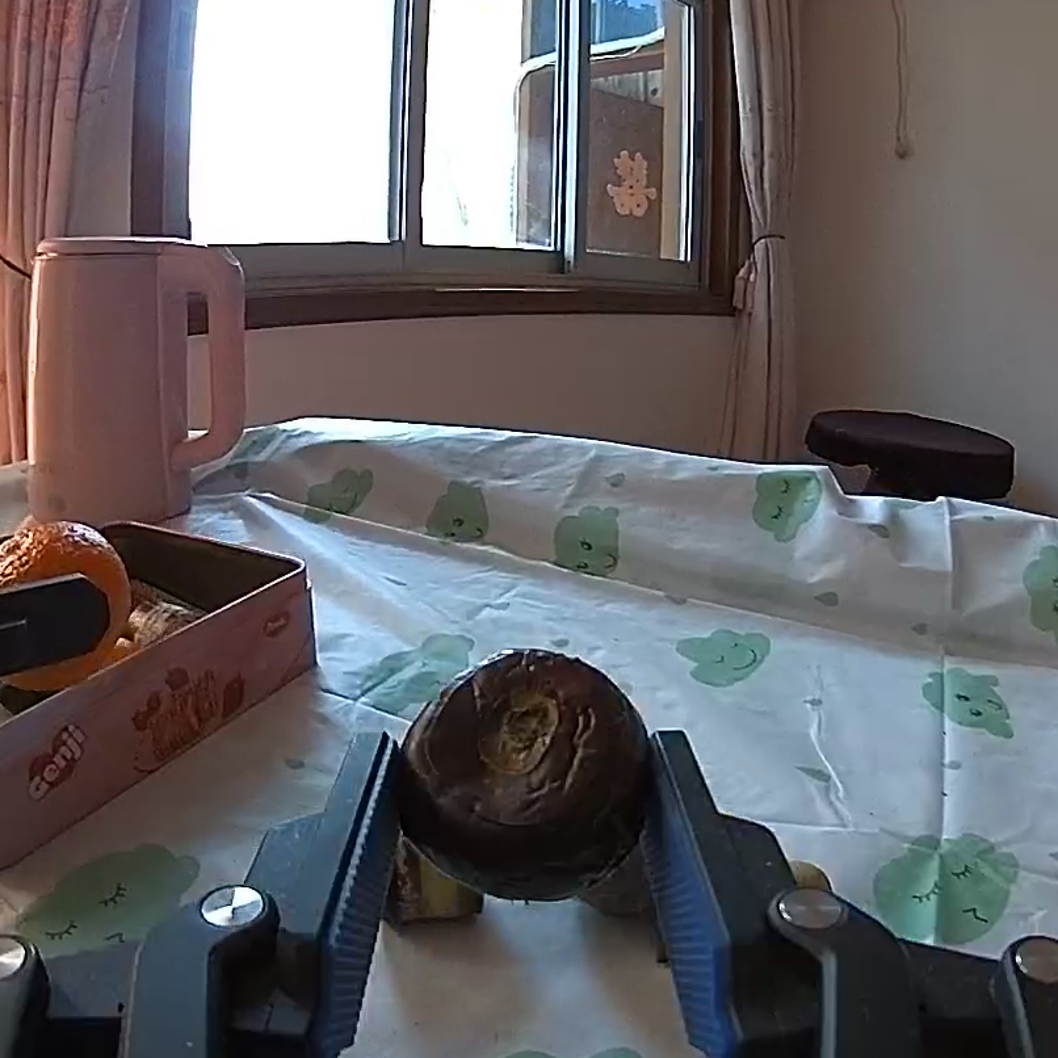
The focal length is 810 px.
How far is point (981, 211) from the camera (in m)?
2.013
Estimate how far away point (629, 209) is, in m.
2.155
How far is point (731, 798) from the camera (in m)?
0.272
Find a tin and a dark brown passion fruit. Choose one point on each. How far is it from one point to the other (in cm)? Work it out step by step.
Tin: at (135, 729), depth ≈ 27.1 cm
Dark brown passion fruit: at (521, 775), depth ≈ 10.5 cm
Gap in the image plane ≈ 14.5 cm
Depth gap = 27.1 - 10.5 = 16.6 cm
Total distance = √(gap in the image plane² + depth gap²) = √(14.5² + 16.6²) = 22.0 cm
